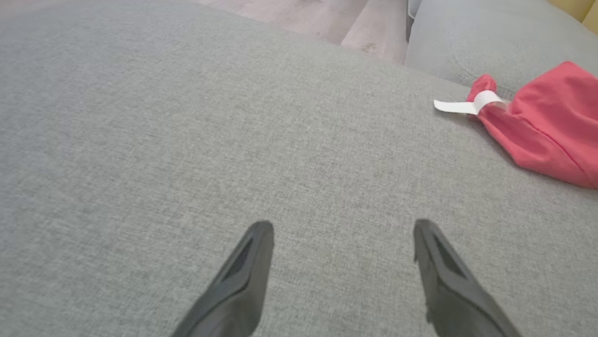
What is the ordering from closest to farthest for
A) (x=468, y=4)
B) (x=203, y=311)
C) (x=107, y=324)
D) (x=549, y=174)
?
(x=203, y=311)
(x=107, y=324)
(x=549, y=174)
(x=468, y=4)

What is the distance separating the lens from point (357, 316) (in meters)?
0.139

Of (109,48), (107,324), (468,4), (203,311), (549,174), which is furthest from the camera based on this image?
(468,4)

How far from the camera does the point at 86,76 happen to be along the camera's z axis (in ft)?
0.811

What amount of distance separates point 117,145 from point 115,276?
0.262ft

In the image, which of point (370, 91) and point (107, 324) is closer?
point (107, 324)

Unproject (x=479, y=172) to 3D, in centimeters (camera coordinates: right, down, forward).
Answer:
(11.9, 0.2, 22.4)

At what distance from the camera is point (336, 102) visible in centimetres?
26.6

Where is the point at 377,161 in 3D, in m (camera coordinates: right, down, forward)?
(0.048, -0.004, 0.216)

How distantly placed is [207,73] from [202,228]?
0.474ft

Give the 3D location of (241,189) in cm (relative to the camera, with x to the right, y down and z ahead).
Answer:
(-2.8, 1.1, 18.4)

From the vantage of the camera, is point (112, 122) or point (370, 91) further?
point (370, 91)

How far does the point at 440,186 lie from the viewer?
0.679 feet

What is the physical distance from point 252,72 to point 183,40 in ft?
0.245

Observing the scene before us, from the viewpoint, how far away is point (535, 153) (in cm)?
23.5

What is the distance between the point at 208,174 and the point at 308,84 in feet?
0.424

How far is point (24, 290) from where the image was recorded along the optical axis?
13.5 cm

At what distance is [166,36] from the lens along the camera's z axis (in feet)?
1.045

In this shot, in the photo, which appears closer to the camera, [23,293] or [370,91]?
[23,293]

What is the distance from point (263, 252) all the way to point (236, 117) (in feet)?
0.487

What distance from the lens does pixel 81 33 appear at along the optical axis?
30.2cm

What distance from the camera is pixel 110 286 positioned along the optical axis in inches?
5.49

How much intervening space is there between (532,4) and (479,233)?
114.2cm
